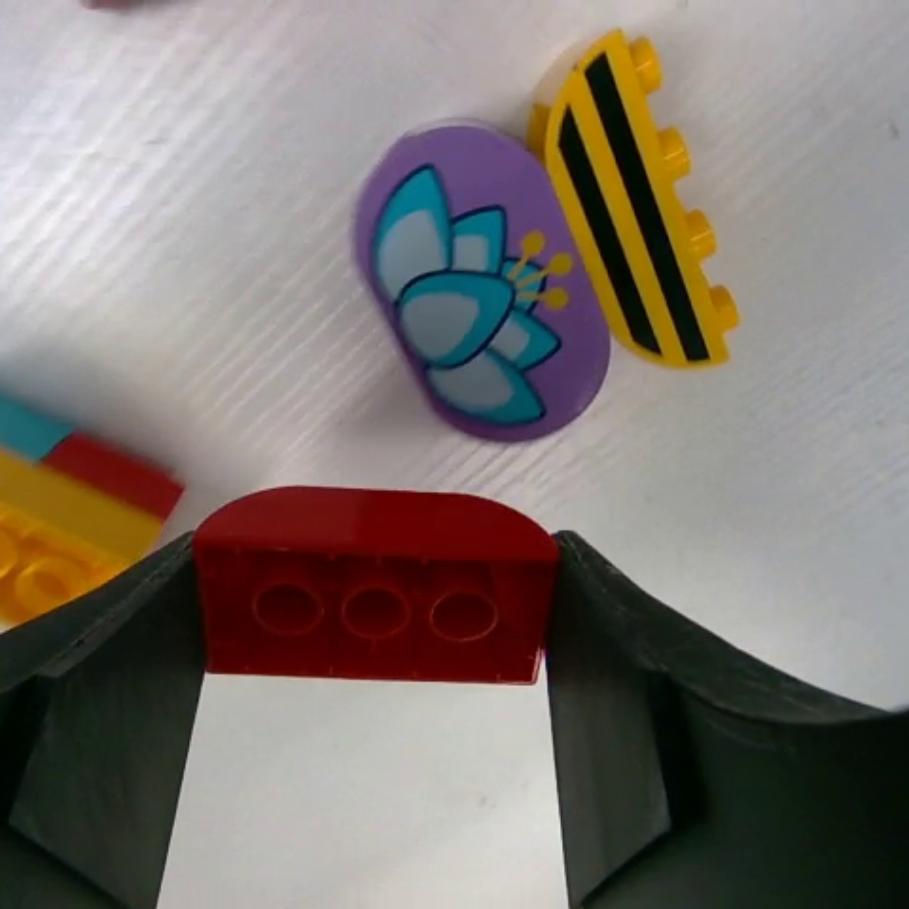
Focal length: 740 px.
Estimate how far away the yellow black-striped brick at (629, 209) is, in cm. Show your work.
Physical size ≈ 5.8 cm
Edges: (581, 57), (680, 367)
Size in pixels = √((680 − 581)² + (367 − 57)²) = 325 px
Depth = focal length × physical size / size in pixels = 740 × 5.8 / 325 = 13.2 cm
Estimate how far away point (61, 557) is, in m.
0.16
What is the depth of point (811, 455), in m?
0.18
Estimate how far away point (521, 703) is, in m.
0.23
